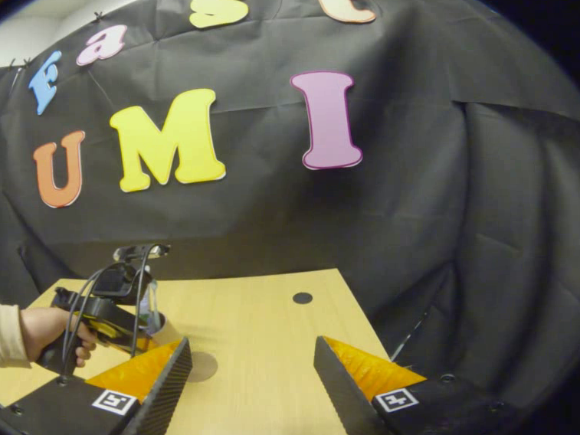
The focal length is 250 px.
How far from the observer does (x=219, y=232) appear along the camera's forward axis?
69.9 cm

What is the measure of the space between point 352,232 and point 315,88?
47.5 cm

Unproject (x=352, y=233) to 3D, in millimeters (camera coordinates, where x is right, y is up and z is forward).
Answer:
(188, -51, 714)

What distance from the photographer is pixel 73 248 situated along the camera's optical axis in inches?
25.44

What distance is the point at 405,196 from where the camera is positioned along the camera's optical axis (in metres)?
0.658

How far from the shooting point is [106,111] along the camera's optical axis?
54.9 cm

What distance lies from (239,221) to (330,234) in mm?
273

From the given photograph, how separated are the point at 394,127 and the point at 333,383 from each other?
2.247 ft

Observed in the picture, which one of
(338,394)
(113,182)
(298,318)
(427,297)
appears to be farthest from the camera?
(427,297)

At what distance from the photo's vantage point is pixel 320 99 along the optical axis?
56.4 centimetres

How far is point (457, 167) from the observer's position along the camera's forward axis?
1.963 feet

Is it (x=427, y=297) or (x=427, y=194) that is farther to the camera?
(x=427, y=297)

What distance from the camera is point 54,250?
633 mm

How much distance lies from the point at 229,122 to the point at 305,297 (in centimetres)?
58.8

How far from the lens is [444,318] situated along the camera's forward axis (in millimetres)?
651

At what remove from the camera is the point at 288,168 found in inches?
25.06

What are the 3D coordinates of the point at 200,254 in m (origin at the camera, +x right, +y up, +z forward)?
(-0.281, -0.132, 0.719)

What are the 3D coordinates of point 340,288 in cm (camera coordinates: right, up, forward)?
(15.4, -23.2, 67.6)

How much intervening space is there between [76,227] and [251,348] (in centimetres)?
77.8

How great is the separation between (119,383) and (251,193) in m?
0.624

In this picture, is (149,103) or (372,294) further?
(372,294)

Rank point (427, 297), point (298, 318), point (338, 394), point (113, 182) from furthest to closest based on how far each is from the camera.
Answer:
point (427, 297) → point (113, 182) → point (298, 318) → point (338, 394)

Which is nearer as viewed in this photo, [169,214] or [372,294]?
[169,214]
